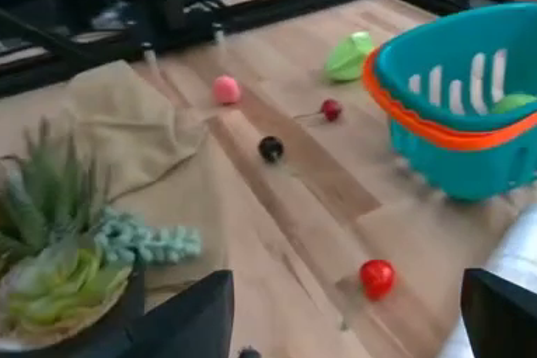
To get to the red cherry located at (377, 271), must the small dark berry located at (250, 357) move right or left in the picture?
right

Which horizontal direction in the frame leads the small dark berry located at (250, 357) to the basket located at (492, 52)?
right

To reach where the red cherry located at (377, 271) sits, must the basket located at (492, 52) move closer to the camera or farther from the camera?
closer

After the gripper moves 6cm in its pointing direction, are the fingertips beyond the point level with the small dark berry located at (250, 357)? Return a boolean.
False

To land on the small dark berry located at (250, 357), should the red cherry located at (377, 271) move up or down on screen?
down

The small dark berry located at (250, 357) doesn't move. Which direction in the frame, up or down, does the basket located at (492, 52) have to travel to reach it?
down

